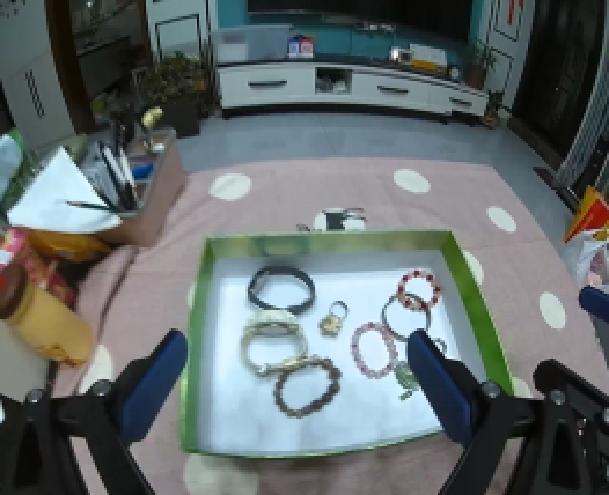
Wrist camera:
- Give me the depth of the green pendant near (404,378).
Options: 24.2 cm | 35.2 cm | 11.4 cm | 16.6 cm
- 24.2 cm
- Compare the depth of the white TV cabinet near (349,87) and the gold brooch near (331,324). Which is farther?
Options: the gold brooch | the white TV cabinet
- the white TV cabinet
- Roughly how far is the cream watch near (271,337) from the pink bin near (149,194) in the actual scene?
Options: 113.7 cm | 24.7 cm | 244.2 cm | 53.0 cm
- 24.7 cm
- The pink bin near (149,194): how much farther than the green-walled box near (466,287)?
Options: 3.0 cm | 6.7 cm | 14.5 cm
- 6.7 cm
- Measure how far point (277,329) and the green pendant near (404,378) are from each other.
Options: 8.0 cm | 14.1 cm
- 14.1 cm
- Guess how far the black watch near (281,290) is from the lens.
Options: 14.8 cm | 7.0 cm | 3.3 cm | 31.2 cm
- 31.2 cm
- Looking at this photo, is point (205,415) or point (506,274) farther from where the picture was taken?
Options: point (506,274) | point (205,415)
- point (506,274)
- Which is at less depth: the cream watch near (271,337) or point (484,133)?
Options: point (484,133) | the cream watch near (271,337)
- the cream watch near (271,337)
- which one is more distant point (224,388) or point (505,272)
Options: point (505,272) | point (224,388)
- point (505,272)
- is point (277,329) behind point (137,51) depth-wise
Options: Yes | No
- No
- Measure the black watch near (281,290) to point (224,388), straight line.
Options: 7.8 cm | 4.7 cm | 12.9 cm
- 12.9 cm
